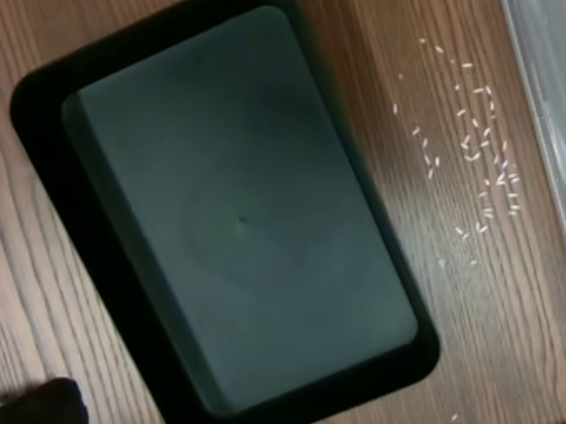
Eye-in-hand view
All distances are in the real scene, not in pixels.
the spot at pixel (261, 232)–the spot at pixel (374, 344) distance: 0.112 metres.
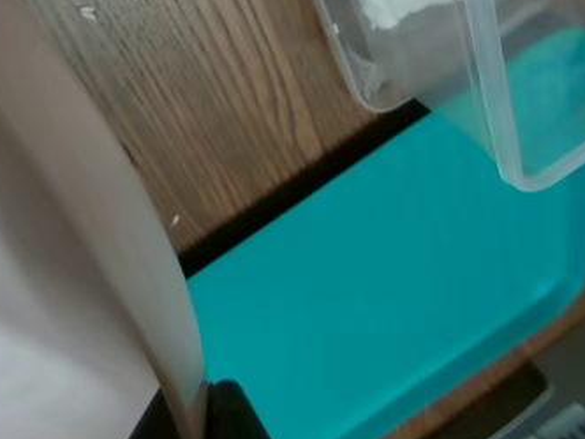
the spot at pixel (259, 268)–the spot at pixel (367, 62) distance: 0.130 metres.
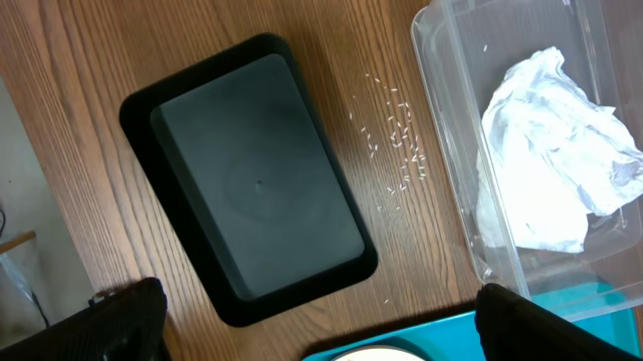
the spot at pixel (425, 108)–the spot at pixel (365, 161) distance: 0.088 metres.
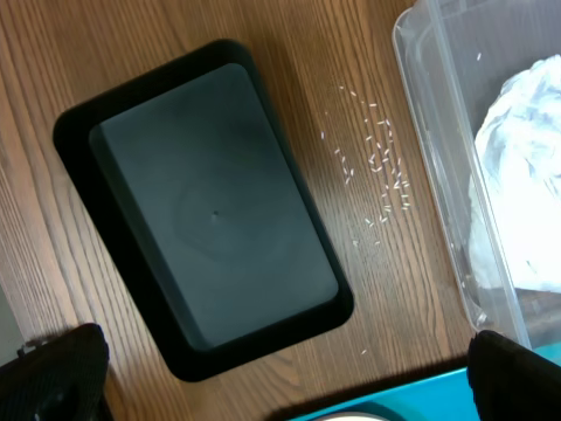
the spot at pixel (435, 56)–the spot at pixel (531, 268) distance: 0.218 metres.
